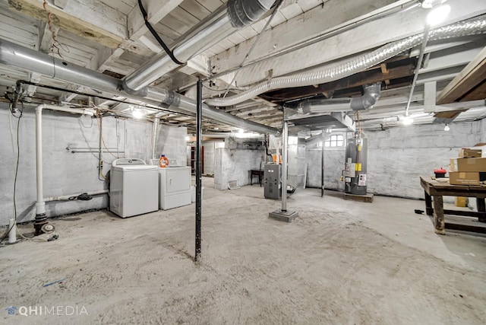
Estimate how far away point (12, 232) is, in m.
2.322
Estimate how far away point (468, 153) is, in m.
2.820
